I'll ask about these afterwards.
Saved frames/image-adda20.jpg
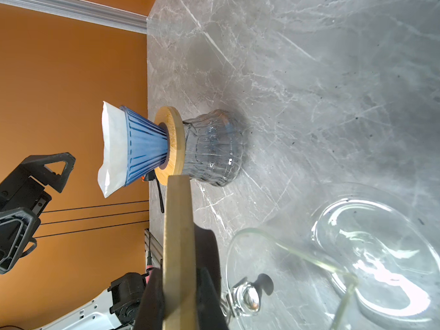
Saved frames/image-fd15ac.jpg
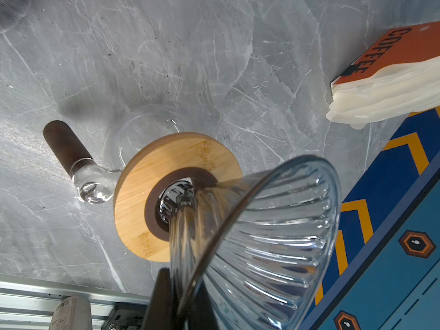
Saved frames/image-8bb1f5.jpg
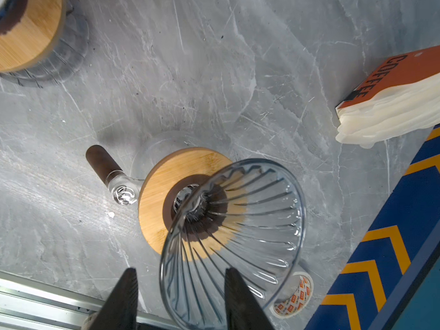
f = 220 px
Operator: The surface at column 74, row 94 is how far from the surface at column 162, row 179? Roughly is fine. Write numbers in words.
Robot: Sixteen centimetres
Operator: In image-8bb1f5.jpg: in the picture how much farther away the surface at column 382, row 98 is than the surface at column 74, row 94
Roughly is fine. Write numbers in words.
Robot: Ten centimetres
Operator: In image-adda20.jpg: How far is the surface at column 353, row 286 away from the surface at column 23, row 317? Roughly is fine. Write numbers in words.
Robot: Ninety-one centimetres
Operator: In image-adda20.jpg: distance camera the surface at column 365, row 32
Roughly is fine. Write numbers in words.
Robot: Nineteen centimetres
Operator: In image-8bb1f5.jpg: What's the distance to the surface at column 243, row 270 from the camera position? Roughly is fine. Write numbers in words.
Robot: Twenty centimetres
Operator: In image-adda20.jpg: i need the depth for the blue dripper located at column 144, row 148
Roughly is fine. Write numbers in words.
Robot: Twenty-four centimetres
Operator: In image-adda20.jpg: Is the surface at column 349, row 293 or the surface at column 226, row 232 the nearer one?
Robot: The surface at column 349, row 293
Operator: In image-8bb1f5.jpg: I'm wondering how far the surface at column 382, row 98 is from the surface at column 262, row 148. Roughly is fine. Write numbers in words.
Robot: Seventeen centimetres
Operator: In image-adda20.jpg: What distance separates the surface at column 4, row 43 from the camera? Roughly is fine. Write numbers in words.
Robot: Fifty-four centimetres
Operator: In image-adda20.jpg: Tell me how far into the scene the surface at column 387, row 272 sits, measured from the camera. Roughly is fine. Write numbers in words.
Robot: Nineteen centimetres
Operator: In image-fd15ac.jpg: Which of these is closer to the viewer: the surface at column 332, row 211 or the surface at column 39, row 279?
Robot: The surface at column 332, row 211
